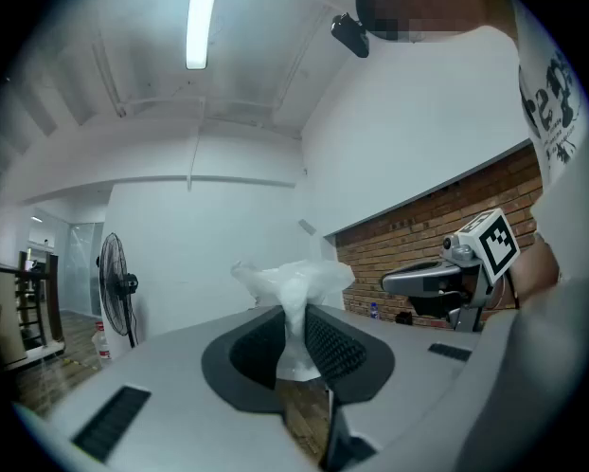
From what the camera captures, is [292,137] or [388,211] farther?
[292,137]

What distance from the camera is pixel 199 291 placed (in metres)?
1.252

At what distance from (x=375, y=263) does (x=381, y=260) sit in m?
0.073

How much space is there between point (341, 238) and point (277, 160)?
1.404 meters

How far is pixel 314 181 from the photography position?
6.214 ft

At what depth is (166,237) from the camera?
1223 millimetres

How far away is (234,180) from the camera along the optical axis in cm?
166.1

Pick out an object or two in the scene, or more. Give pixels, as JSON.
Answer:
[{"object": "crumpled paper", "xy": [296, 290]}]

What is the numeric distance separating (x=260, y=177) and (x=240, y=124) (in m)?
1.073

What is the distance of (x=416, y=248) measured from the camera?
0.892m

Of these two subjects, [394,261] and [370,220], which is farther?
[370,220]

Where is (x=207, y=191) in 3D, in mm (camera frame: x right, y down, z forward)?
(-1025, -523, 1505)

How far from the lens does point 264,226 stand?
1.693 metres

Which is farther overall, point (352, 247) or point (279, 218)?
point (279, 218)

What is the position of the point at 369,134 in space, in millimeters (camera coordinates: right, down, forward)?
(680, -924, 1044)

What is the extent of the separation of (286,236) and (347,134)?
1.368 meters

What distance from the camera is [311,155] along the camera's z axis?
6.429 feet

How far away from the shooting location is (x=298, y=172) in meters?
2.018
